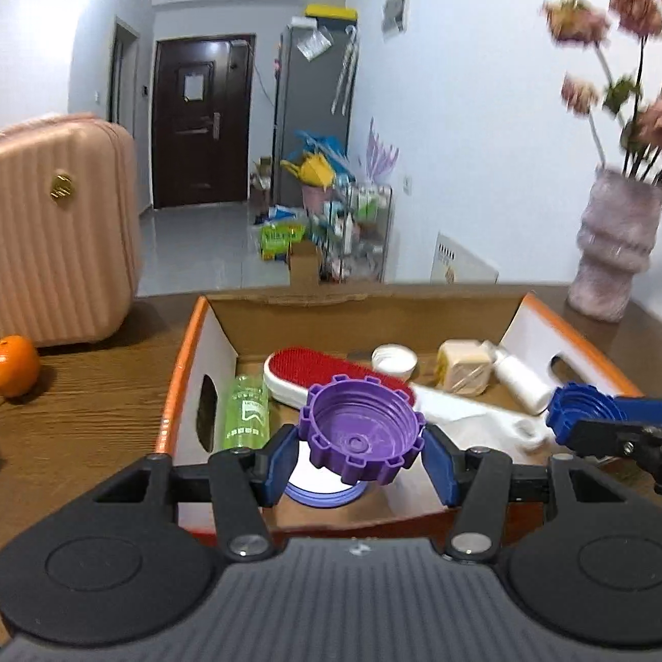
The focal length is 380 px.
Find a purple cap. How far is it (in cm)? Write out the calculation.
Pixel: (361, 433)
Edges: (306, 402), (414, 461)
Apparent span = √((414 − 306)² + (461 − 402)²) = 123 px
Physical span ≈ 4.9 cm
Depth = focal length × physical span ÷ apparent span = 380 × 4.9 ÷ 123 = 15.1 cm
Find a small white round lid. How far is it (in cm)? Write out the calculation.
Pixel: (394, 359)
Edges: (372, 352), (416, 368)
Apparent span = √((416 − 372)² + (368 − 352)²) = 47 px
Physical span ≈ 4.3 cm
Depth = focal length × physical span ÷ apparent span = 380 × 4.3 ÷ 47 = 34.8 cm
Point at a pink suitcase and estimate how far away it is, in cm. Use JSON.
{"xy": [43, 235], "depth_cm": 25.2}
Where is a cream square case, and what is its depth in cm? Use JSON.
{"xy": [465, 367], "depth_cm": 31.7}
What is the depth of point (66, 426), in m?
0.24
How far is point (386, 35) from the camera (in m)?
1.70
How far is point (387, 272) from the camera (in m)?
2.04
